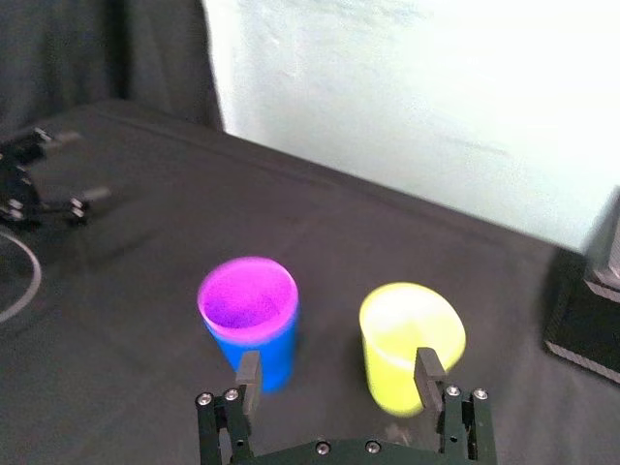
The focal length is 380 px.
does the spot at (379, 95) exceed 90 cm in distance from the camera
No.
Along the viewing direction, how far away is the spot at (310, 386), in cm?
30.3
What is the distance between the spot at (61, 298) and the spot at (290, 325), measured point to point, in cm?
26.7
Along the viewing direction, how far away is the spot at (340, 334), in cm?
33.7
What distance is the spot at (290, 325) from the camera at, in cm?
25.4
